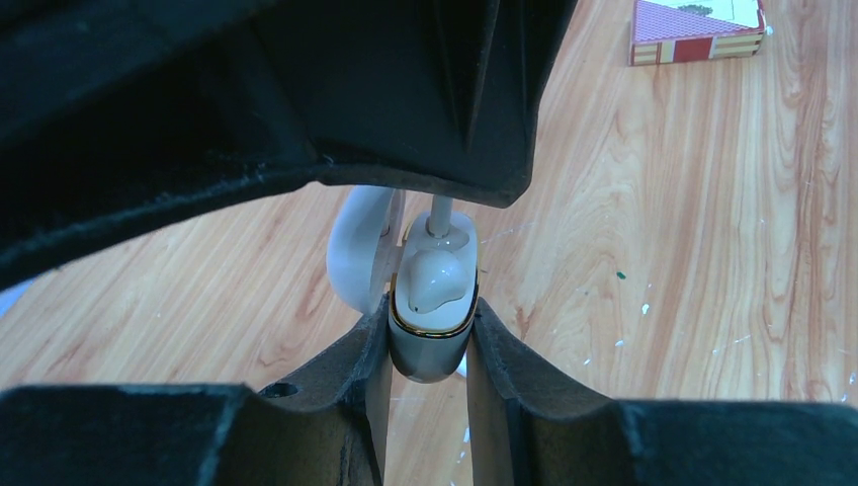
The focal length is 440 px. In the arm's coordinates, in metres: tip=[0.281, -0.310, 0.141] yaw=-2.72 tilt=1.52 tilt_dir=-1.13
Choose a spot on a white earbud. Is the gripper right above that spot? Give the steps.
White earbud: at (436, 278)
Where the gripper would land: (432, 298)
Error right in the image ≈ 0.014 m
Error up in the image ≈ -0.017 m, ignoring height (the point only appears above the landing spot because of the viewpoint)
Image right, in the arm's axes = (cos(yaw), sin(yaw)) = (cos(-2.72), sin(-2.72)) = (-0.912, -0.409)
Image up, in the arm's axes = (-sin(yaw), cos(yaw)) = (0.409, -0.912)
Move = error right × image right + error up × image up = 0.014 × (-0.912, -0.409) + (-0.017) × (0.409, -0.912) = (-0.020, 0.010) m
Target = tip + move = (0.281, -0.310) + (-0.020, 0.010) = (0.261, -0.300) m
Distance to move = √((-0.020)² + 0.010²) = 0.022 m
Lined up (within 0.02 m)? 0.022 ≥ 0.02, so no
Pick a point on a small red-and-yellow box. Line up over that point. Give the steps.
Small red-and-yellow box: at (695, 25)
Where the gripper would land: (432, 298)
Error right in the image ≈ 0.181 m
Error up in the image ≈ 0.269 m
Image right, in the arm's axes = (cos(yaw), sin(yaw)) = (cos(-2.72), sin(-2.72)) = (-0.912, -0.409)
Image up, in the arm's axes = (-sin(yaw), cos(yaw)) = (0.409, -0.912)
Move = error right × image right + error up × image up = 0.181 × (-0.912, -0.409) + 0.269 × (0.409, -0.912) = (-0.055, -0.319) m
Target = tip + move = (0.281, -0.310) + (-0.055, -0.319) = (0.226, -0.629) m
Distance to move = √((-0.055)² + (-0.319)²) = 0.324 m
Already lined up (within 0.02 m)? 0.324 ≥ 0.02, so no
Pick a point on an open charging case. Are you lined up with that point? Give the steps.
Open charging case: at (430, 349)
Where the gripper would land: (432, 298)
Error right in the image ≈ 0.009 m
Error up in the image ≈ -0.030 m
Image right, in the arm's axes = (cos(yaw), sin(yaw)) = (cos(-2.72), sin(-2.72)) = (-0.912, -0.409)
Image up, in the arm's axes = (-sin(yaw), cos(yaw)) = (0.409, -0.912)
Move = error right × image right + error up × image up = 0.009 × (-0.912, -0.409) + (-0.030) × (0.409, -0.912) = (-0.020, 0.024) m
Target = tip + move = (0.281, -0.310) + (-0.020, 0.024) = (0.261, -0.286) m
Distance to move = √((-0.020)² + 0.024²) = 0.031 m
Lined up (within 0.02 m)? 0.031 ≥ 0.02, so no
